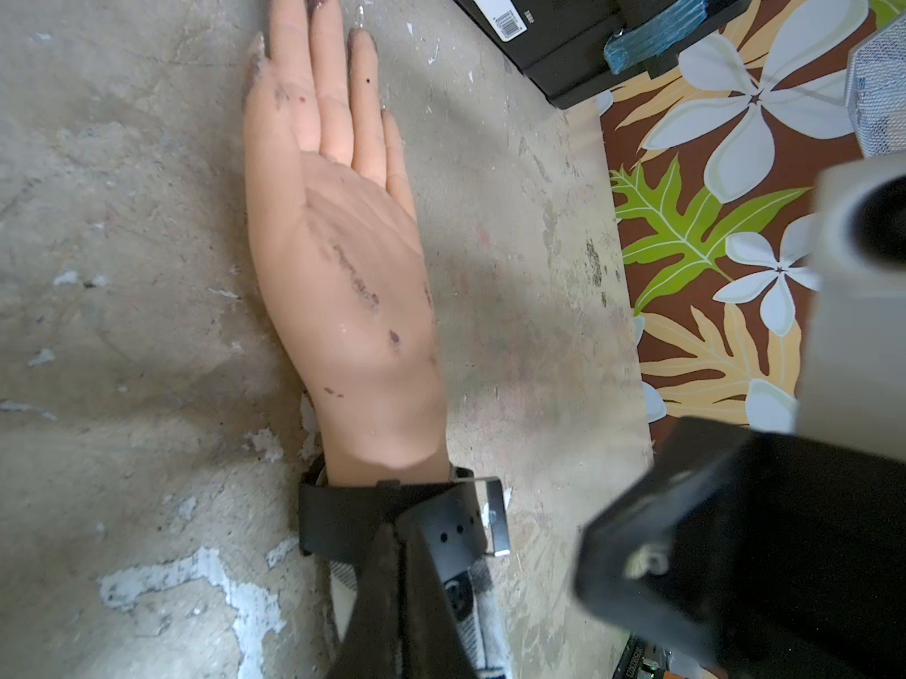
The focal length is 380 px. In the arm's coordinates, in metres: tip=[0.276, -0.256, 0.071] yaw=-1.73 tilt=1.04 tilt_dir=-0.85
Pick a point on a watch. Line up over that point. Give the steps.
Watch: pixel (334, 517)
Where the gripper would land: (330, 531)
Gap right in the image ~ 0.001 m
Gap up in the image ~ 0.003 m
Image right, in the arm's axes = (cos(yaw), sin(yaw)) = (cos(-1.73), sin(-1.73)) = (-0.159, -0.987)
Image up, in the arm's axes = (-sin(yaw), cos(yaw)) = (0.987, -0.159)
Move = gap right * image right + gap up * image up = 0.001 * (-0.159, -0.987) + 0.003 * (0.987, -0.159) = (0.003, -0.001) m
Goal = tip + move = (0.276, -0.256) + (0.003, -0.001) = (0.279, -0.257) m
Length of the move = sqrt(0.003**2 + (-0.001)**2) = 0.003 m
Lined up to begin with (within 0.02 m)? 0.003 < 0.02, so yes
